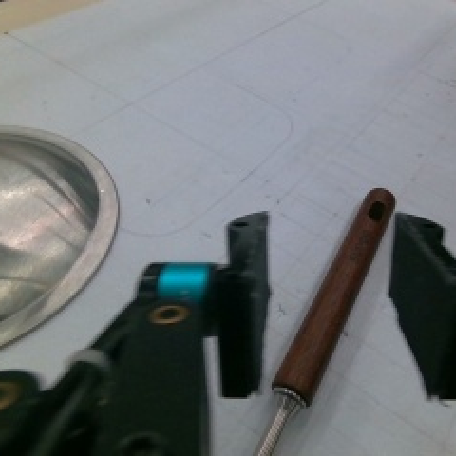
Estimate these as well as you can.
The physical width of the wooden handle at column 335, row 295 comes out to 1.6 centimeters.
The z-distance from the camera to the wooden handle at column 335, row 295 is 18.5 centimeters.
